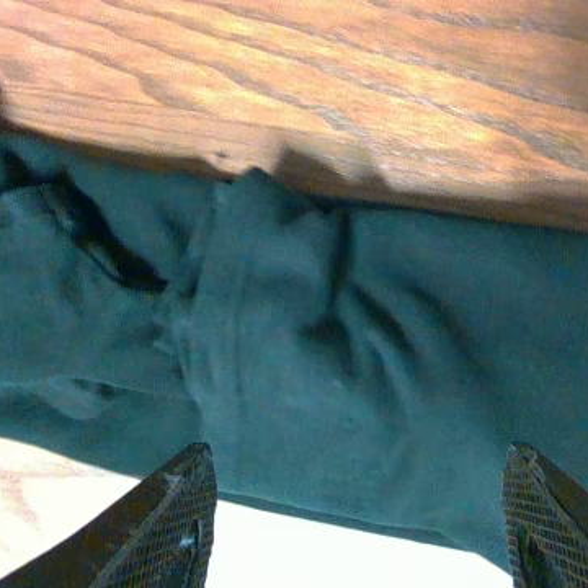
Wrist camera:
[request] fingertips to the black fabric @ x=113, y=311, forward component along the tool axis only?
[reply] Approximately 5.9in
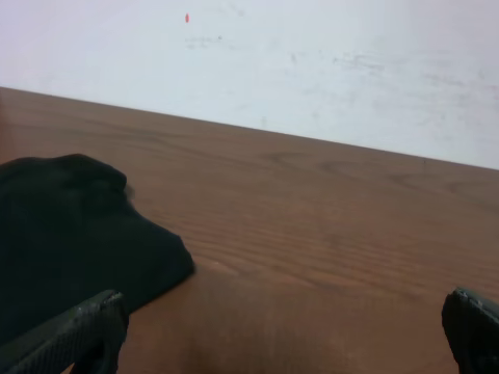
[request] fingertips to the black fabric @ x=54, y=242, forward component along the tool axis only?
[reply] Approximately 5.7in
